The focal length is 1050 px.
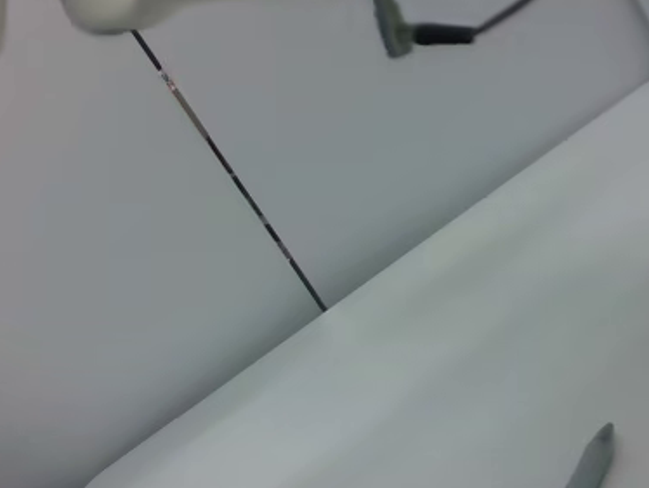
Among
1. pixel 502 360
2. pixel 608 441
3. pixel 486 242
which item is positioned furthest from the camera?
pixel 486 242

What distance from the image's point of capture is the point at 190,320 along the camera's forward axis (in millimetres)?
848

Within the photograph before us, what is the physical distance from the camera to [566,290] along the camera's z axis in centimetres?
62.6

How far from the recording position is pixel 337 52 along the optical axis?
847mm

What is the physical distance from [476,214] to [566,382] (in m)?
0.337

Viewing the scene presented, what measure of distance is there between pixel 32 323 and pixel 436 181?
0.342m

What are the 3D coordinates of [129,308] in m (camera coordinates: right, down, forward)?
(-0.152, 0.051, 0.833)

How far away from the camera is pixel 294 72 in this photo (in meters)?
0.843

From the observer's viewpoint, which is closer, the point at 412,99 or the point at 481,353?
the point at 481,353

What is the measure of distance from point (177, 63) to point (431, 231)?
248 mm

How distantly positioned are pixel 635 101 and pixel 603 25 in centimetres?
7.0

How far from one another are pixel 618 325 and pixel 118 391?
43.5cm

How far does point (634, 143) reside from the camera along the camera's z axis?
0.782 m

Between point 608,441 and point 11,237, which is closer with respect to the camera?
point 608,441

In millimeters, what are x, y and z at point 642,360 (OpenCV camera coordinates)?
(156, 57, 507)

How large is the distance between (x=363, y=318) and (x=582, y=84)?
0.940 feet

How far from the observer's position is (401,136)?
2.850ft

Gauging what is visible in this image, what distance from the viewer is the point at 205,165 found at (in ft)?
2.760

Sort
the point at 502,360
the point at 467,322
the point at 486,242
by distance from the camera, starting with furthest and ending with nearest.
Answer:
the point at 486,242
the point at 467,322
the point at 502,360

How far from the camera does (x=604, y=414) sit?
0.485 metres

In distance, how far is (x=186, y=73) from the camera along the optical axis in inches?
32.66

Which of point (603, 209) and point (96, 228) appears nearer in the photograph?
point (603, 209)

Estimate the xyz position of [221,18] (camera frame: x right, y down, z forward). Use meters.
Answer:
(-0.079, -0.174, 0.826)
